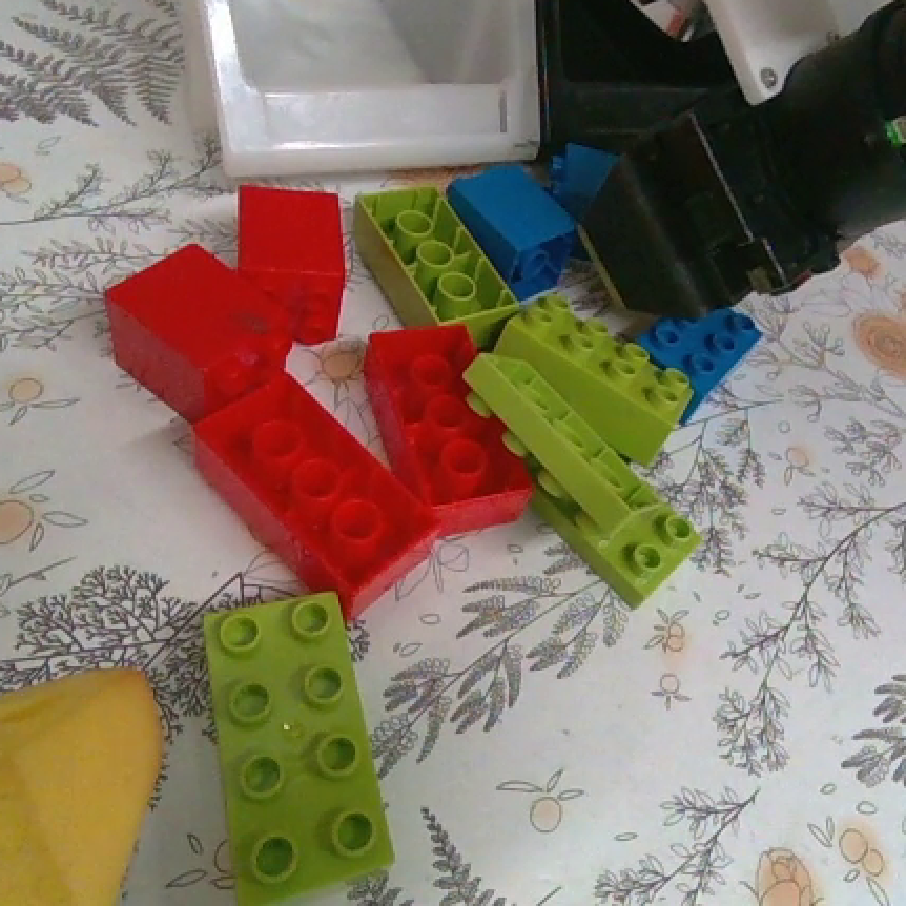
With the camera held level facing north, which way from centre lies the small blue brick near (711, 347), west or east?
A) west
B) east
B) east
A card covers exactly one half of the image, left or right. Which half must it be if the lime green lego near (310, 831) is hidden?
A) right
B) left
B) left
If the lime green lego near (310, 831) were perfectly sharp in this shot, would any blur on the small blue brick near (711, 347) come from it being in front of the focus or behind the focus?
A) in front of the focus
B) behind the focus
B) behind the focus
Of the red plastic lego brick near (310, 490) or the blue lego near (509, 213), which would a left-moving sweep hit last?
A) the red plastic lego brick
B) the blue lego
A) the red plastic lego brick
Hit the red plastic lego brick near (310, 490) from its left side, as seen in the image: would it move toward the picture's middle?
A) yes
B) no
A) yes
If the two were slid sideways, each keeping its distance from the camera, until they overlapped in the picture, which of the lime green lego near (310, 831) or the blue lego near (509, 213) would be on top?
A) the lime green lego
B) the blue lego
A) the lime green lego
